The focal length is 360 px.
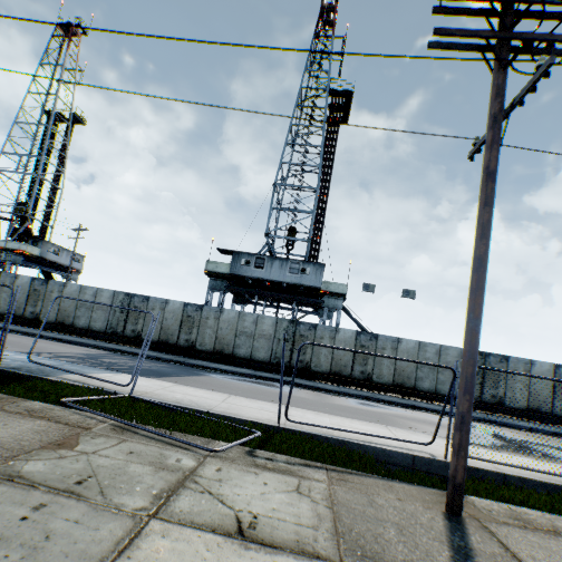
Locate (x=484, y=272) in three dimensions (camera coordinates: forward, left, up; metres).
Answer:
(5.47, -3.01, 0.10)

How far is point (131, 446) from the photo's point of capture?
5.16m

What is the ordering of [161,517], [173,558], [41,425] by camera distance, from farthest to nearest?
[41,425] → [161,517] → [173,558]

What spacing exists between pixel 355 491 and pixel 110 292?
72.6 ft

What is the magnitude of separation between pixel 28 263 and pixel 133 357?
25.6 metres

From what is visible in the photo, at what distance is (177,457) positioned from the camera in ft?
16.6

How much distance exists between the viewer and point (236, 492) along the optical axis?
4.31m

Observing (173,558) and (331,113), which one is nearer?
(173,558)

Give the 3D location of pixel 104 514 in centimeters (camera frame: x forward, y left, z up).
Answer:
(327, 171, -227)

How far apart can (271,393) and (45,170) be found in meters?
45.7

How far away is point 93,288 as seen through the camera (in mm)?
23399

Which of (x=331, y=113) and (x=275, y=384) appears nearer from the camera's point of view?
(x=275, y=384)

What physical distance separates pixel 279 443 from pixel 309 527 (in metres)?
3.25

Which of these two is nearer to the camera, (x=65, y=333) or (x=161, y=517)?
(x=161, y=517)

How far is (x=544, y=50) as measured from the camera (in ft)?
20.6

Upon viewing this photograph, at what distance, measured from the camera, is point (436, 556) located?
12.1 ft

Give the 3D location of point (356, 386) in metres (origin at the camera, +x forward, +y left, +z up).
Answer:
(21.10, -4.42, -6.34)

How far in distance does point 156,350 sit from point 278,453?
17778 millimetres

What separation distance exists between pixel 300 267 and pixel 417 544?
74.8ft

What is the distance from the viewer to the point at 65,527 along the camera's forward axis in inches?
116

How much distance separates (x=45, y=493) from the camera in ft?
11.3

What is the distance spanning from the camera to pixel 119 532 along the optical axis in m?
3.04

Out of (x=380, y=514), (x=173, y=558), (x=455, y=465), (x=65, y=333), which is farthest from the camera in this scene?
(x=65, y=333)
